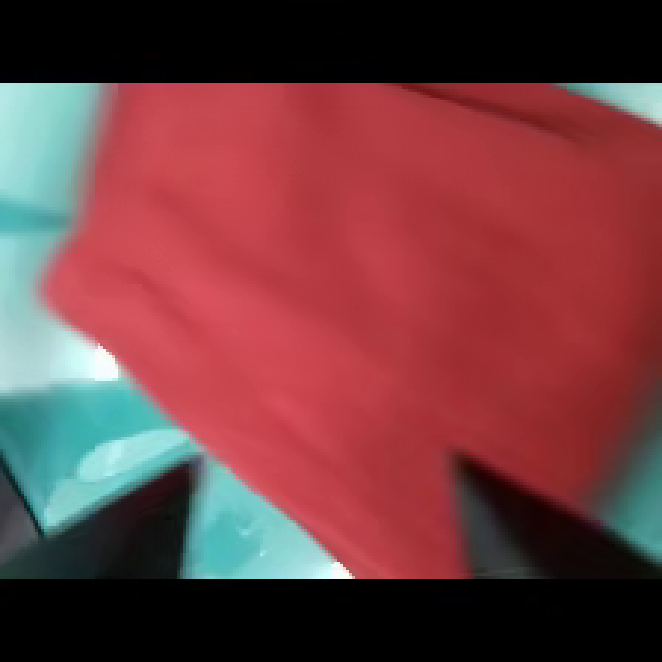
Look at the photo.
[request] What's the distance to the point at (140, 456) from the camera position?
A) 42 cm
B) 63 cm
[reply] A
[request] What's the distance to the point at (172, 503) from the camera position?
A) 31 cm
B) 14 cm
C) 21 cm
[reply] B
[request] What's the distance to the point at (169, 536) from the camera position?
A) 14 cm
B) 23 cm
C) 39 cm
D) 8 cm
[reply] A
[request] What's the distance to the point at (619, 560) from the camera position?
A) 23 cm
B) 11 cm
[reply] B
